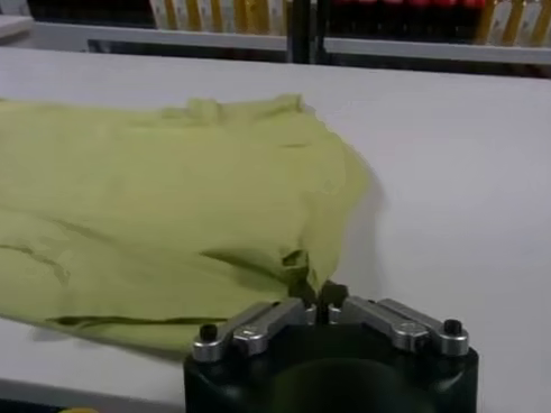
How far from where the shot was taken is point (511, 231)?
0.925 feet

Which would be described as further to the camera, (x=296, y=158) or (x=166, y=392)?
(x=296, y=158)

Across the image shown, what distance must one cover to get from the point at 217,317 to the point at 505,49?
42.91 inches

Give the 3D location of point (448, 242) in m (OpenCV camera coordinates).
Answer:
(0.135, 0.028, 0.275)

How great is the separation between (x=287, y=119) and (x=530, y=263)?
11.68 inches

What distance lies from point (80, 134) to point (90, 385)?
314 mm

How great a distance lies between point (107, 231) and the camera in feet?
0.978

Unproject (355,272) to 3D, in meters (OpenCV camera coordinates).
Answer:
(0.057, 0.046, 0.256)

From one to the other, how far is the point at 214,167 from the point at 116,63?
41.3 centimetres

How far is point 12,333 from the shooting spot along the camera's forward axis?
232 mm

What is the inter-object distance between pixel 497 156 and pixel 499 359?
0.842 feet

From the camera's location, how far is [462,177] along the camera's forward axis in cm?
34.8

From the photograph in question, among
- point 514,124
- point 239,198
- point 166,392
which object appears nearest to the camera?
point 166,392

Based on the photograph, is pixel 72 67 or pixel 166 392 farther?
pixel 72 67

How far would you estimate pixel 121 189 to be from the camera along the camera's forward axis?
345mm

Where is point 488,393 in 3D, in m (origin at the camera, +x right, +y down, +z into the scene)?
(0.112, 0.099, 0.182)

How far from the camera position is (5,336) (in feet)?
0.758

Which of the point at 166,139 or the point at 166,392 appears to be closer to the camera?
the point at 166,392

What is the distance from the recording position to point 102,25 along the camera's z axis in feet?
3.920

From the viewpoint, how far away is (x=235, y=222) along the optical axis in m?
0.297

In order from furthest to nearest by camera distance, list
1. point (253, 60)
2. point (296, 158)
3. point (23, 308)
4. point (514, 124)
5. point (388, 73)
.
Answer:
point (253, 60) > point (388, 73) > point (514, 124) > point (296, 158) > point (23, 308)

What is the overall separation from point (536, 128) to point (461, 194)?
8.03 inches

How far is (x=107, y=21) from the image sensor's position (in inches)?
47.31
